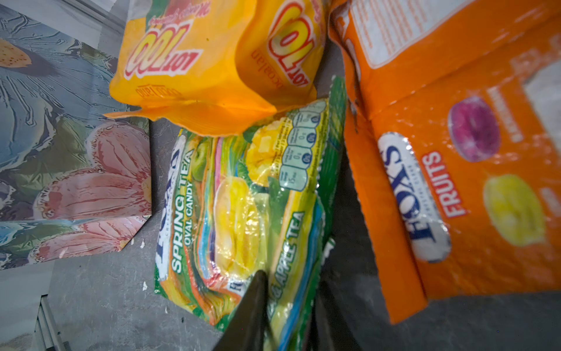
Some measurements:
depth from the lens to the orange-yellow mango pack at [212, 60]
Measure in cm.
7.6 cm.
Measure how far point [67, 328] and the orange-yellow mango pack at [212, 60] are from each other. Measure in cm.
52.6 cm.
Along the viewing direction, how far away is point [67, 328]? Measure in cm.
33.9 cm.
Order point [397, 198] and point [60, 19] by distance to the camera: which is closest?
Point [397, 198].
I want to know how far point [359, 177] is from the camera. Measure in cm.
7.4 cm.
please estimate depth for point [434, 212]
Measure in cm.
6.5 cm.
